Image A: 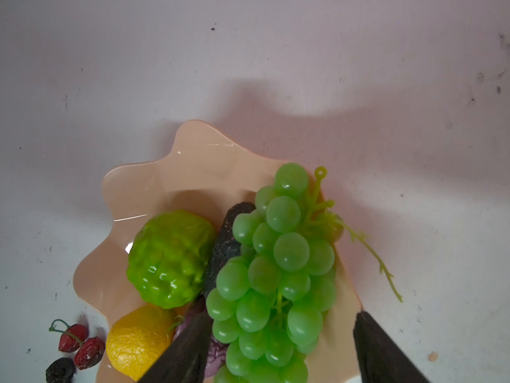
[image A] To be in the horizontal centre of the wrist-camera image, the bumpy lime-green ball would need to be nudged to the right.
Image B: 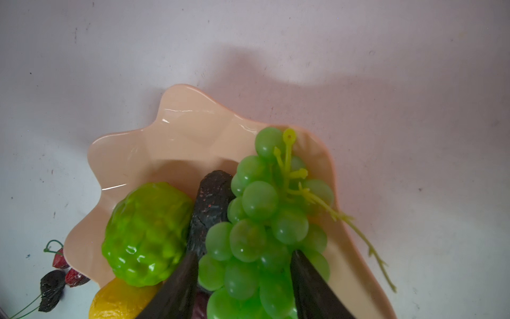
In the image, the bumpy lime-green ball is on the left.
